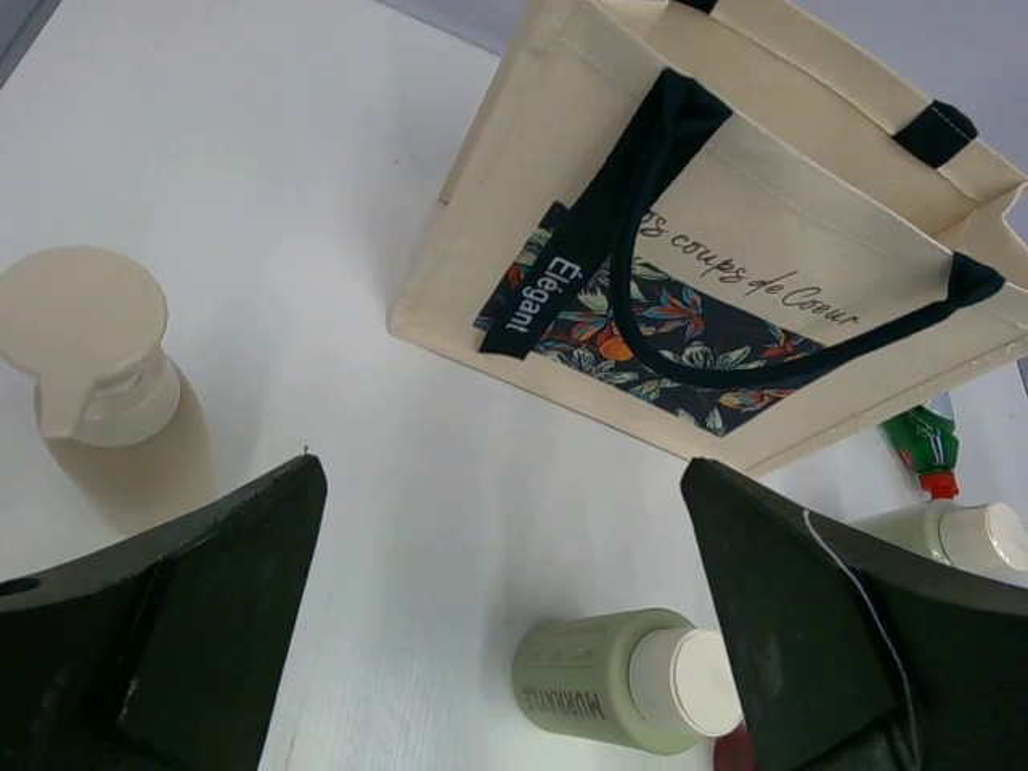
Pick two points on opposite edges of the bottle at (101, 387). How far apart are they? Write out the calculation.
Physical size ≈ 4.8 cm
Opposite edges: (36, 409), (172, 364)
Apparent size = √((172 - 36)² + (409 - 364)²) = 143 px
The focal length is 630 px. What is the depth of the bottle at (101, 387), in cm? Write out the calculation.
Distance = focal length · physical size / apparent size = 630 · 4.8 / 143 = 21.1 cm
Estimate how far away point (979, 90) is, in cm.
65.5
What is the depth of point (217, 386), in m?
0.406
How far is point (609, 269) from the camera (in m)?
0.379
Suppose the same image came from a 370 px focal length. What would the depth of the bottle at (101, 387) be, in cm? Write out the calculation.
Distance = focal length · physical size / apparent size = 370 · 4.8 / 143 = 12.4 cm
